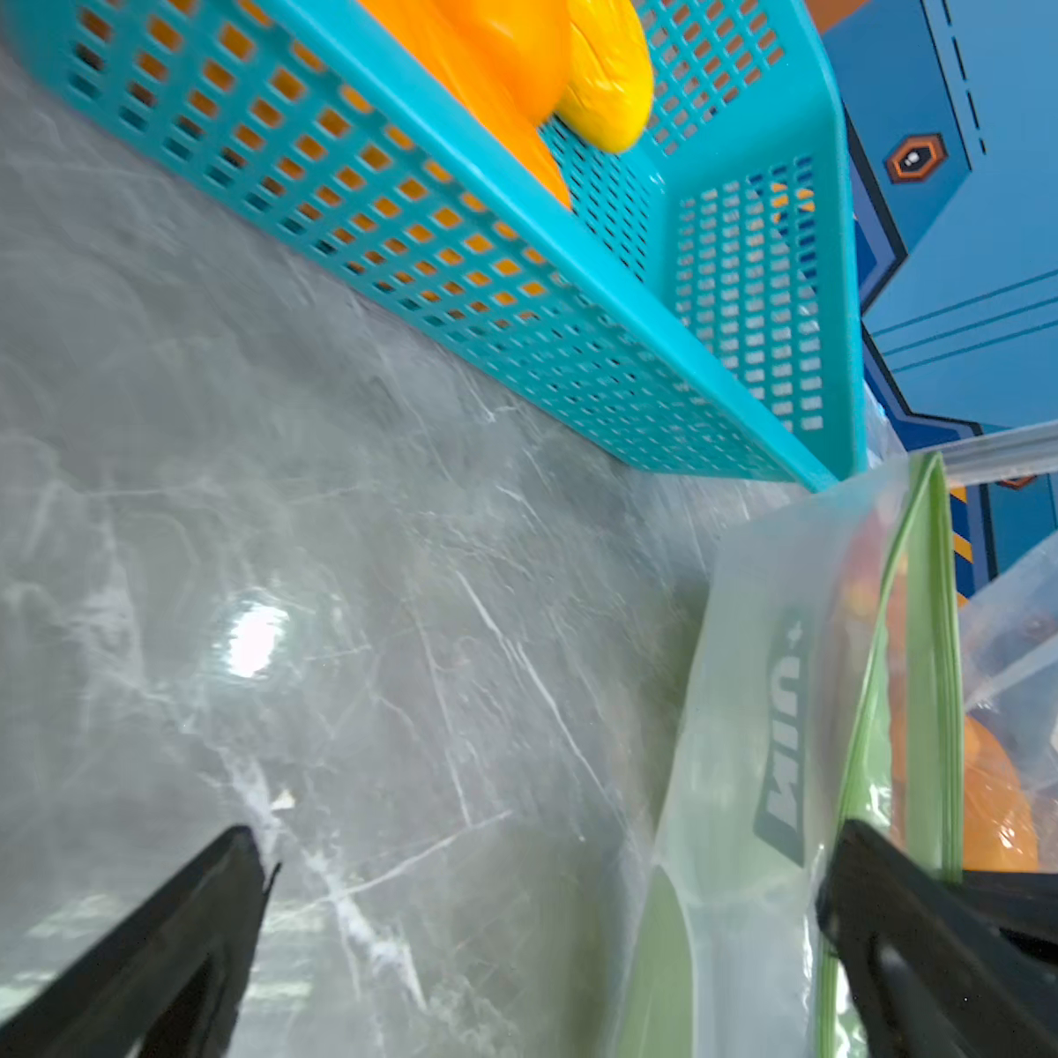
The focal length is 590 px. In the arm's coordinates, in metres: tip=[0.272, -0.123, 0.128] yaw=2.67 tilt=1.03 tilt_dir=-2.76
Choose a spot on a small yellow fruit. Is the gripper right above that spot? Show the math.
Small yellow fruit: pixel (601, 108)
Spot straight below the gripper: (259, 774)
Error right in the picture ~ 0.118 m
Error up in the picture ~ 0.278 m
Picture right, in the arm's axes = (cos(yaw), sin(yaw)) = (cos(2.67), sin(2.67)) = (-0.891, 0.454)
Picture up, in the arm's axes = (-sin(yaw), cos(yaw)) = (-0.454, -0.891)
Move = error right * picture right + error up * picture up = 0.118 * (-0.891, 0.454) + 0.278 * (-0.454, -0.891) = (-0.231, -0.194) m
Target = tip + move = (0.272, -0.123) + (-0.231, -0.194) = (0.041, -0.317) m
Length of the move = sqrt((-0.231)**2 + (-0.194)**2) = 0.302 m
Lined up (within 0.02 m)? 0.302 >= 0.02, so no
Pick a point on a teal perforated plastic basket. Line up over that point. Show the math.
Teal perforated plastic basket: pixel (666, 314)
Spot straight below the gripper: (259, 774)
Error right in the picture ~ 0.052 m
Error up in the picture ~ 0.115 m
Picture right, in the arm's axes = (cos(yaw), sin(yaw)) = (cos(2.67), sin(2.67)) = (-0.891, 0.454)
Picture up, in the arm's axes = (-sin(yaw), cos(yaw)) = (-0.454, -0.891)
Move = error right * picture right + error up * picture up = 0.052 * (-0.891, 0.454) + 0.115 * (-0.454, -0.891) = (-0.099, -0.079) m
Target = tip + move = (0.272, -0.123) + (-0.099, -0.079) = (0.173, -0.202) m
Length of the move = sqrt((-0.099)**2 + (-0.079)**2) = 0.127 m
Lined up to begin with (within 0.02 m)? 0.127 >= 0.02, so no
